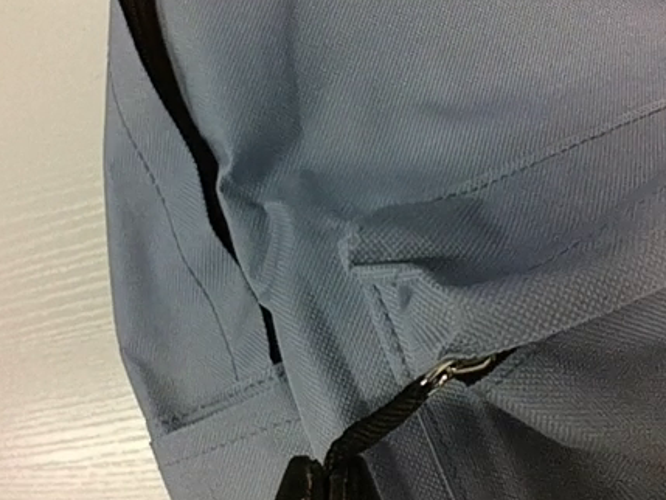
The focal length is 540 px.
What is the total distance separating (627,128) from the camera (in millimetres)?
129

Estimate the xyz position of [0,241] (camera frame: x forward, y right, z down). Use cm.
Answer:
(22.1, -15.7, -0.1)

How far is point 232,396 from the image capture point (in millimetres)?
151

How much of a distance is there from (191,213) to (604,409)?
13.1 centimetres

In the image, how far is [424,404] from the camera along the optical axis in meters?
0.13

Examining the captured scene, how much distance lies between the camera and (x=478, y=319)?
0.12 meters

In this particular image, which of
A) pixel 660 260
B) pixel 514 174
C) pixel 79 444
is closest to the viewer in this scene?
pixel 660 260

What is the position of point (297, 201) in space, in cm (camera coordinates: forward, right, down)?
(14.7, -1.0, -1.3)

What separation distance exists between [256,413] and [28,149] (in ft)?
0.58

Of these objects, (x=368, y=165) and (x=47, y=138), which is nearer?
(x=368, y=165)

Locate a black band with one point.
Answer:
(156, 34)

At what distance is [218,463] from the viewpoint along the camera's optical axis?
15.0 cm

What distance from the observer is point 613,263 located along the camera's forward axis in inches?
4.56

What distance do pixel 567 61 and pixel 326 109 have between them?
7.0 centimetres

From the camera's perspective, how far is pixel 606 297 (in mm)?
115

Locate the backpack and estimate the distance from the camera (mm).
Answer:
(472,65), 138 mm

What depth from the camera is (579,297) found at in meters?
0.12

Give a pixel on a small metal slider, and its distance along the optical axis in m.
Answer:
(457,371), 0.127 m

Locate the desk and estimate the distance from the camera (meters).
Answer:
(24, 219), 0.222 meters

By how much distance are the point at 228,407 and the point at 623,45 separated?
157mm

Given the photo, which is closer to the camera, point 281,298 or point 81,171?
point 281,298
